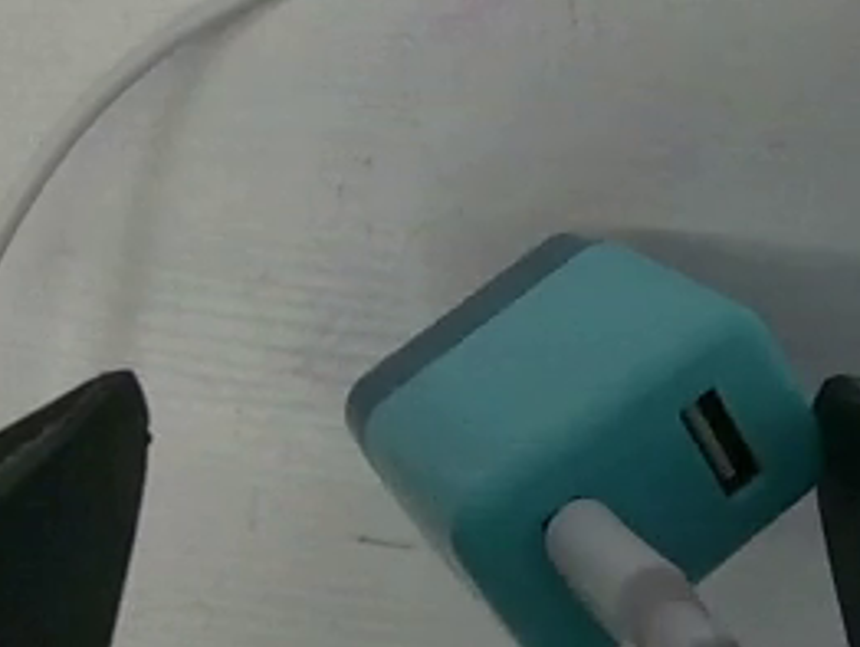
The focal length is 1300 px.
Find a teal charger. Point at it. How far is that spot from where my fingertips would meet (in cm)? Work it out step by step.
Where the fingertips would meet: pixel (477, 409), depth ≈ 14.9 cm
Teal charger: pixel (599, 379), depth ≈ 13.4 cm
Forward = object depth − fingertip depth = 13.4 − 14.9 = -1.5 cm
Right of the fingertips ≈ 1.3 cm
Down from the fingertips ≈ -0.5 cm
Distance = √(forward² + right² + down²) = √((-1.5)² + 1.3² + (-0.5)²) = 2.0 cm
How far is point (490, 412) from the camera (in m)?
0.140
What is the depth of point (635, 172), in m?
0.180
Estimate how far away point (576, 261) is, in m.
0.167
